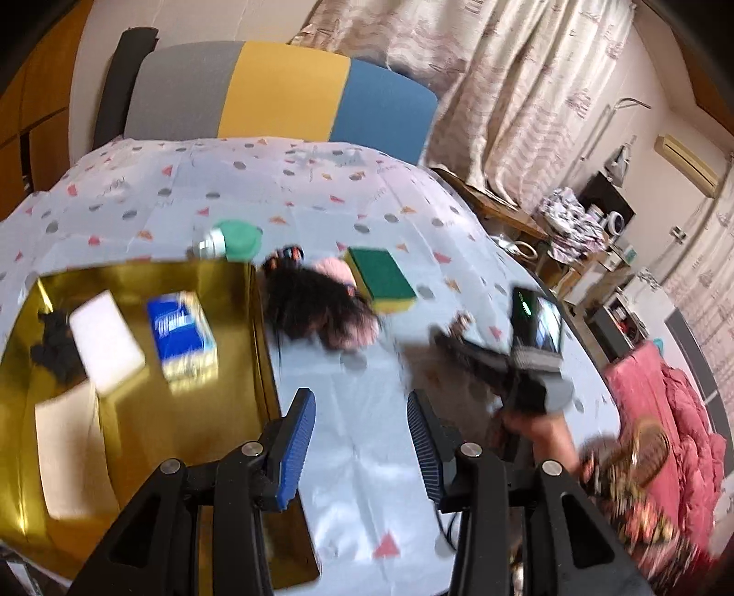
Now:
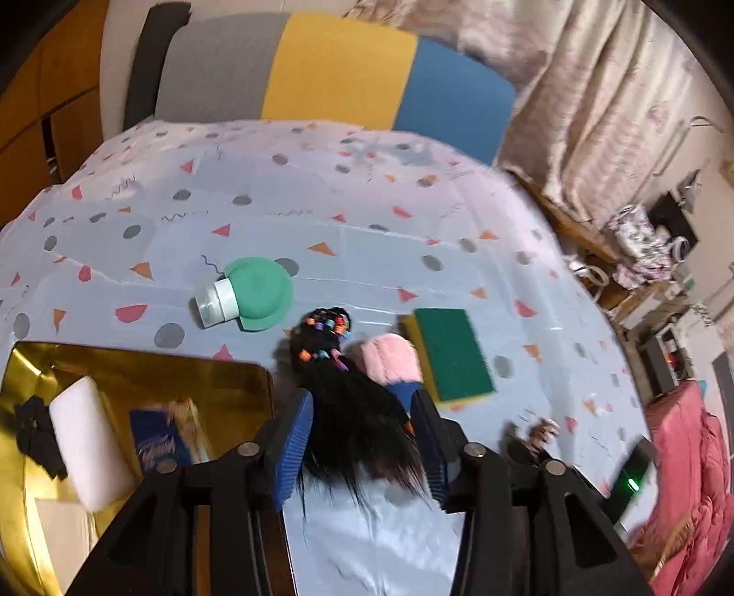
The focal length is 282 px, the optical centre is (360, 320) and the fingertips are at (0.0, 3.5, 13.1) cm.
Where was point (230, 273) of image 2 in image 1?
[219, 224]
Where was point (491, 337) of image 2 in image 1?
[413, 274]
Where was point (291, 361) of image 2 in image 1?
[265, 275]
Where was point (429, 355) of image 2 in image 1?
[362, 275]
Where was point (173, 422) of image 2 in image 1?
[183, 305]
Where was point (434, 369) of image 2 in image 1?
[366, 280]
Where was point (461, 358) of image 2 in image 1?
[387, 277]
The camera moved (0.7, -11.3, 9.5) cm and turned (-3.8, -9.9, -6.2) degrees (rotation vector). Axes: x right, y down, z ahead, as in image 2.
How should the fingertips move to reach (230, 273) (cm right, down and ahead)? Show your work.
Same point in image 1: (219, 224)
Lens distortion: too large to triangulate
Depth ≈ 22.9 cm
Right of the camera ≈ -11.6 cm
Down from the camera ≈ -4.2 cm
Offset = (right, down, depth) − fingertips = (-11.6, -4.2, 22.9) − (0.0, 3.5, 13.1) = (-11.6, -7.7, 9.8) cm
Is that point where the fingertips would close? no
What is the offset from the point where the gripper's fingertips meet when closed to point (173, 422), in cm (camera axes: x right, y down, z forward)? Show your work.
Same point in image 1: (183, 305)
Lens distortion: too large to triangulate
Depth ≈ 14.9 cm
Right of the camera ≈ -12.5 cm
Down from the camera ≈ 6.8 cm
Offset = (right, down, depth) − fingertips = (-12.5, 6.8, 14.9) − (0.0, 3.5, 13.1) = (-12.5, 3.3, 1.8) cm
Is that point where the fingertips would close? no
